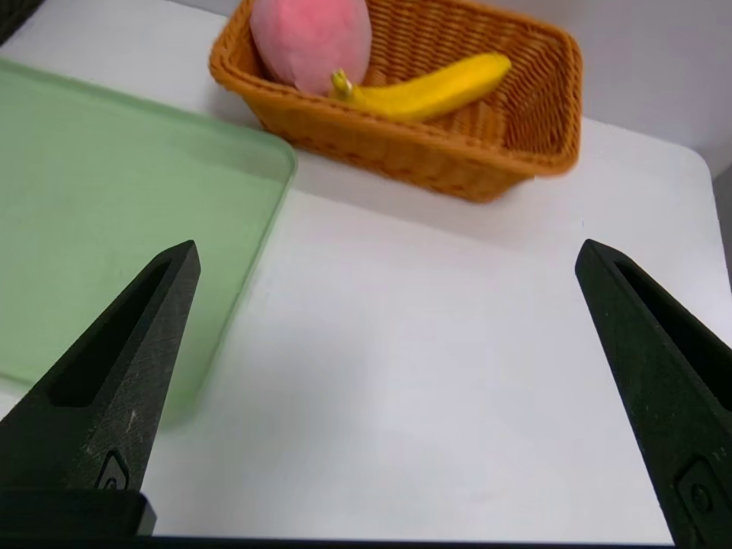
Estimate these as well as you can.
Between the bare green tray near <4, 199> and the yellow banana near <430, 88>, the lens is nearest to the bare green tray.
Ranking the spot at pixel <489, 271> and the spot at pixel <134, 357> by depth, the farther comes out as the spot at pixel <489, 271>.
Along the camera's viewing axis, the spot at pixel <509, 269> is 17 inches out.
